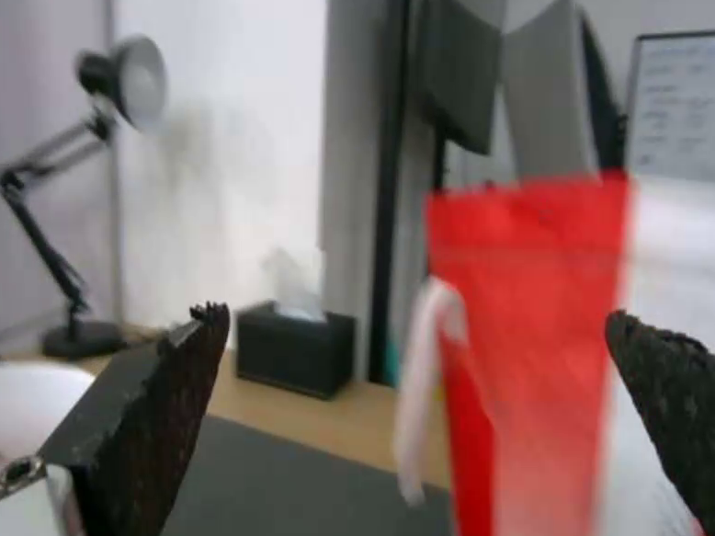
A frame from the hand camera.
> Estimate the actual length of the black tissue box. No need to be exact. Reply in plain English.
It's about 22 centimeters long.
